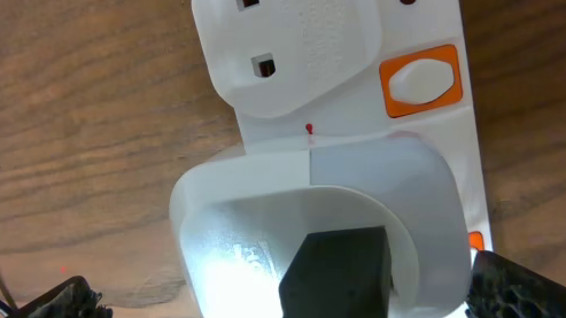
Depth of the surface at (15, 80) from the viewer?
Maybe 15.2 centimeters.
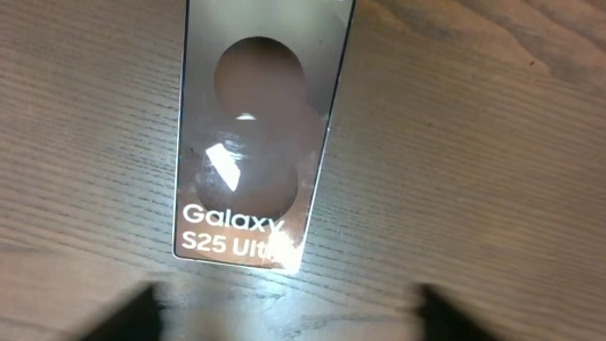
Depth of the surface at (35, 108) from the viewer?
Maybe 18.8 centimeters.
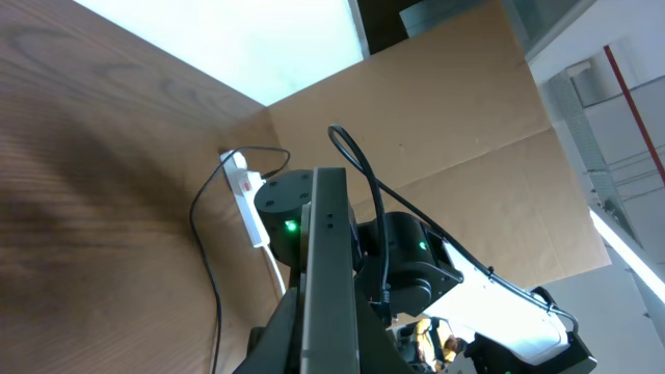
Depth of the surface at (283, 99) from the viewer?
Maybe 110.0 centimeters.
